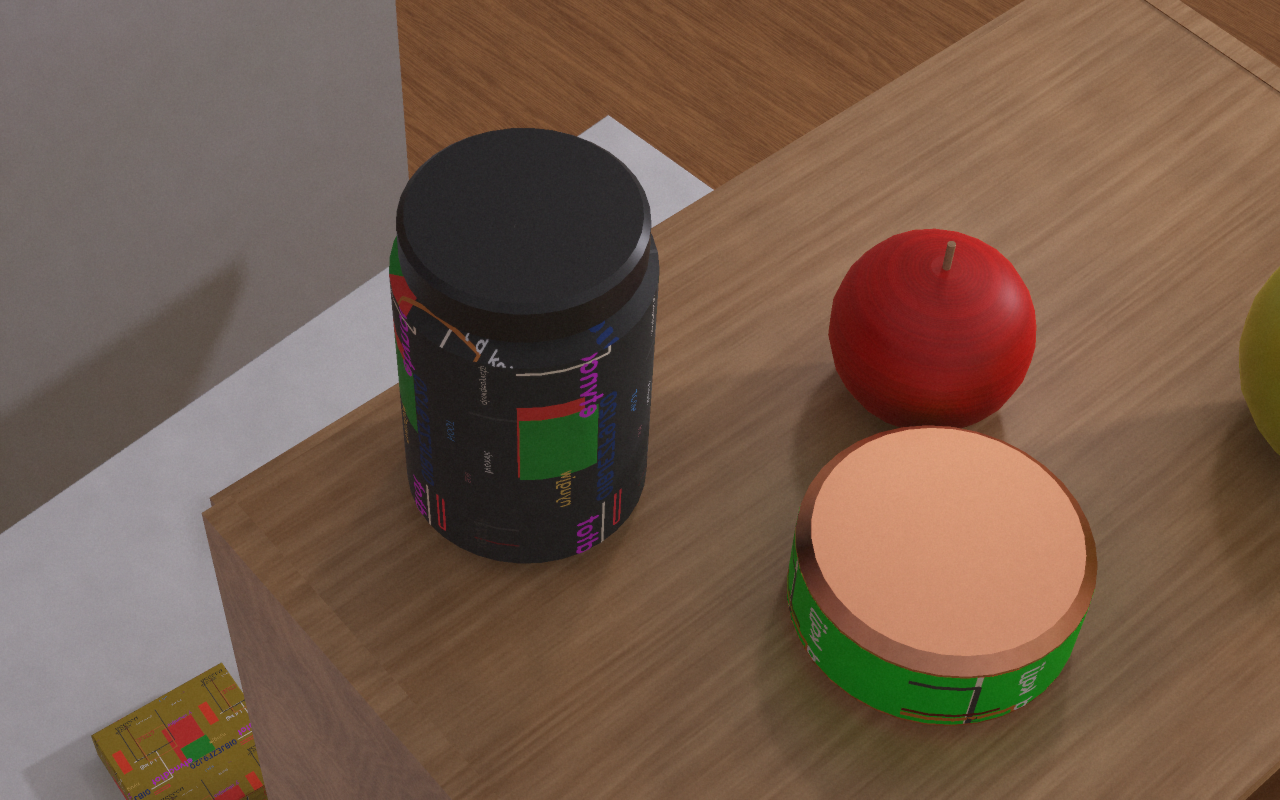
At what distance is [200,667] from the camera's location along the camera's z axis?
3.785ft

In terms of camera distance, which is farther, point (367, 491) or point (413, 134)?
point (413, 134)

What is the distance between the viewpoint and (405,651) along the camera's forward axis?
0.581m

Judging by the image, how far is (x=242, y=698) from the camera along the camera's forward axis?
1.116m

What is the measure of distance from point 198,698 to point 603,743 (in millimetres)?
601

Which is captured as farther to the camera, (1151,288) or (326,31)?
(326,31)

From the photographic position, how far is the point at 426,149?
2.649 metres

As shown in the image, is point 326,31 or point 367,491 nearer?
point 367,491

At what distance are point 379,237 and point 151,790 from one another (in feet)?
2.520

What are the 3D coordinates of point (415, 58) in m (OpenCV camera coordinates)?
(-0.304, -0.462, 2.754)

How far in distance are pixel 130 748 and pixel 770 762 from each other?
0.621 m

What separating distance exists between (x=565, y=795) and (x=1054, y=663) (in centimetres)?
14.0

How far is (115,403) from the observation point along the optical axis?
162.3 cm

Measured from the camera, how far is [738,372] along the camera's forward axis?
25.54 inches

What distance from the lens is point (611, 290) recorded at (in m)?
0.517

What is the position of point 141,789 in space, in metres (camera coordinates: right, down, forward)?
(-0.264, 0.207, 1.080)

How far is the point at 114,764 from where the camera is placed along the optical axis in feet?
3.570
